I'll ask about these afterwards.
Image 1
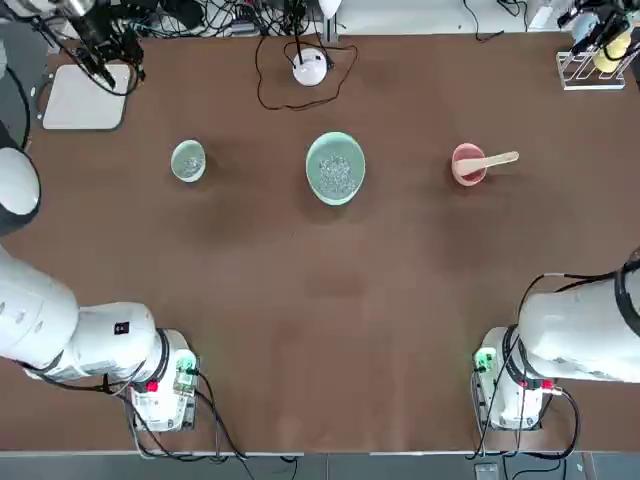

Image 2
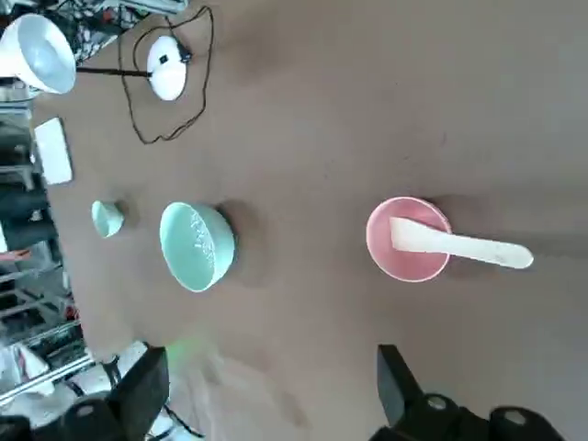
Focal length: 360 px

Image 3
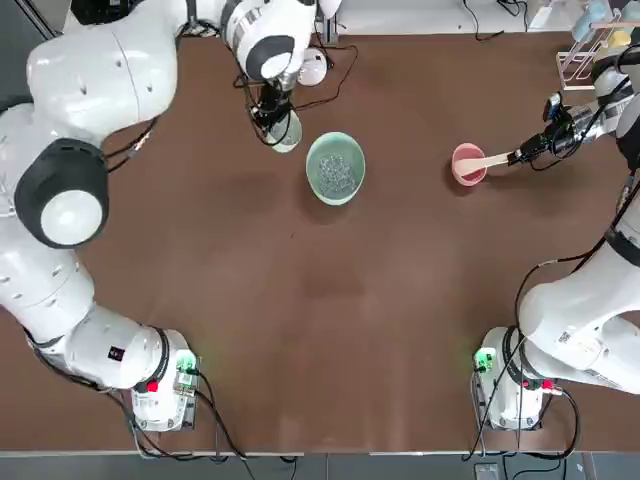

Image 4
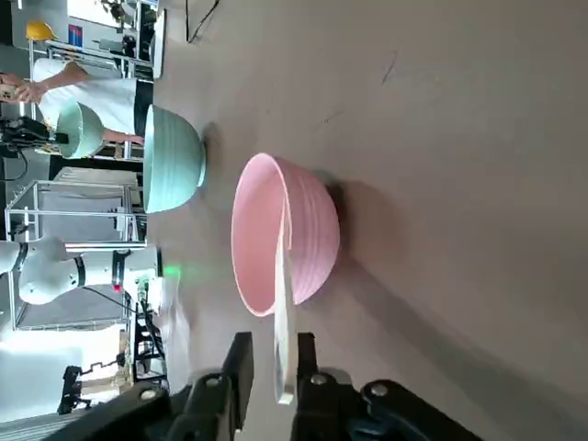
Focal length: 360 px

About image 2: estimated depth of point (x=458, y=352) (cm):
52.9
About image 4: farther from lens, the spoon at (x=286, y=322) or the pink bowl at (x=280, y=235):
pink bowl
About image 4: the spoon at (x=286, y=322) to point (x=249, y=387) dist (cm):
2.8
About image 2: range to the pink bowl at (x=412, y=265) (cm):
51.4
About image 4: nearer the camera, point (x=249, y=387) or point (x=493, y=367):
point (x=249, y=387)
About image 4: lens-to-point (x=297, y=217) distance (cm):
21.7
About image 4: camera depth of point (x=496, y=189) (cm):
15.9
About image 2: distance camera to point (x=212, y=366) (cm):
98.6
